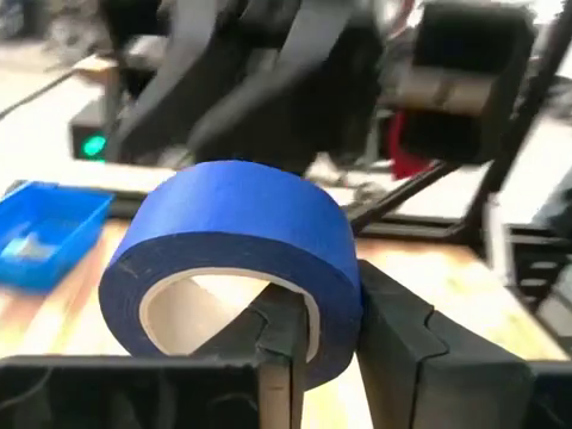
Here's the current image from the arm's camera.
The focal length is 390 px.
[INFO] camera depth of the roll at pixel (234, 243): 0.071m
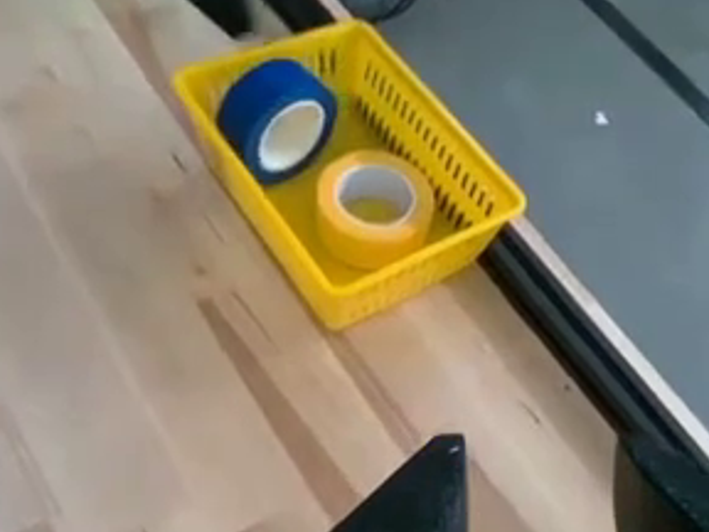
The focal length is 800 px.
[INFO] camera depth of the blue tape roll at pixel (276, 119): 0.405m
